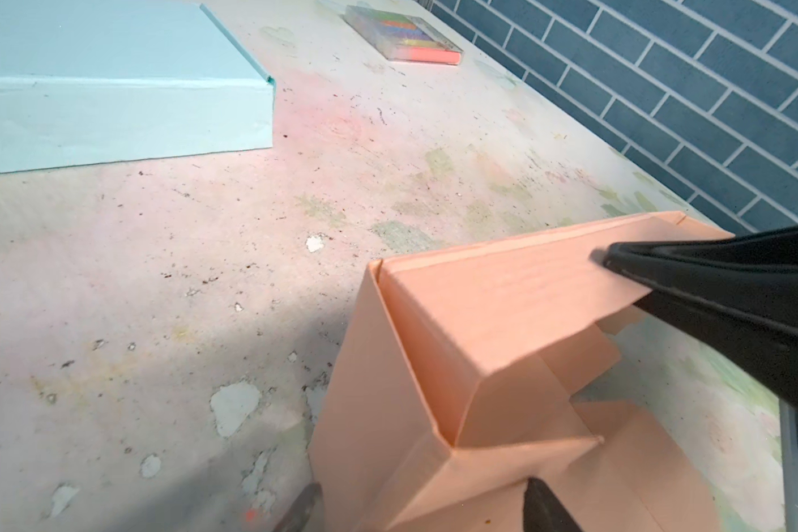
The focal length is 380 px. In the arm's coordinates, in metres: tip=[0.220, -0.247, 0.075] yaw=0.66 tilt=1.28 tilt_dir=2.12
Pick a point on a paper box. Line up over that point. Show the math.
Paper box: at (52, 73)
Spot straight below the gripper: (418, 498)
Offset right in the image: about -0.174 m
Offset up in the image: about 0.160 m
Image right, in the arm's axes = (cos(yaw), sin(yaw)) = (cos(0.66), sin(0.66)) = (0.790, 0.613)
Image up, in the arm's axes = (-sin(yaw), cos(yaw)) = (-0.613, 0.790)
Move = offset right * image right + offset up * image up = -0.174 * (0.790, 0.613) + 0.160 * (-0.613, 0.790) = (-0.236, 0.020) m
Target = tip + move = (0.220, -0.247) + (-0.236, 0.020) = (-0.016, -0.227) m
Distance to move = sqrt((-0.236)^2 + 0.020^2) = 0.237 m
Lined up to begin with (within 0.02 m)? 0.237 >= 0.02, so no
